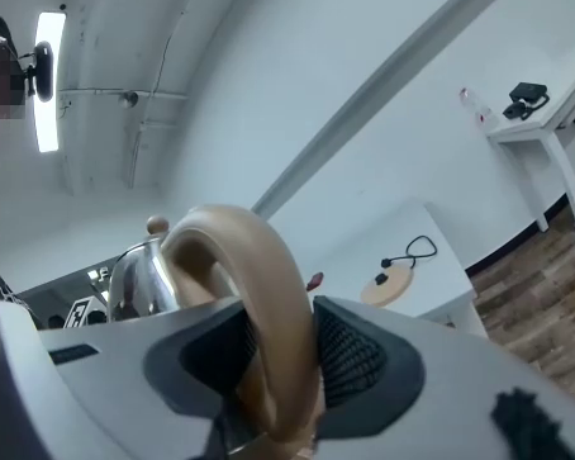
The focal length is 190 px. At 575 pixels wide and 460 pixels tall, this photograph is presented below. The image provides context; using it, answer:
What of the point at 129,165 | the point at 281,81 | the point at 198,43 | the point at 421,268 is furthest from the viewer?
the point at 129,165

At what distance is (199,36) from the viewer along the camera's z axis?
1170 mm

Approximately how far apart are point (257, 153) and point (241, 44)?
0.99 m

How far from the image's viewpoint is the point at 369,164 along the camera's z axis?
1.15 meters

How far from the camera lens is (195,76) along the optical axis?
151.1 centimetres

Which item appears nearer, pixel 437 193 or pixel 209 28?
pixel 437 193

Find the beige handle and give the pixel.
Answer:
(256,313)

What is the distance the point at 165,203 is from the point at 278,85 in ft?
7.87

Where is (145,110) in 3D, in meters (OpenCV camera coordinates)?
(-1.494, -1.182, 1.465)

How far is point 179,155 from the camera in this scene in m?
2.04

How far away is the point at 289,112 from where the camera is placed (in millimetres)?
1159

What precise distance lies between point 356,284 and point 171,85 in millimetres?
2378

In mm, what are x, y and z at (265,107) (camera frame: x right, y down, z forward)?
(-168, -913, 1242)

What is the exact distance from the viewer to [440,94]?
766 mm

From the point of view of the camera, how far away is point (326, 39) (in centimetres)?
84.6

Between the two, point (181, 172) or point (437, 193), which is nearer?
point (437, 193)

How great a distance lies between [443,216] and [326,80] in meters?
1.13

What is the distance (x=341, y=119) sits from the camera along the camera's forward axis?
1.12 metres
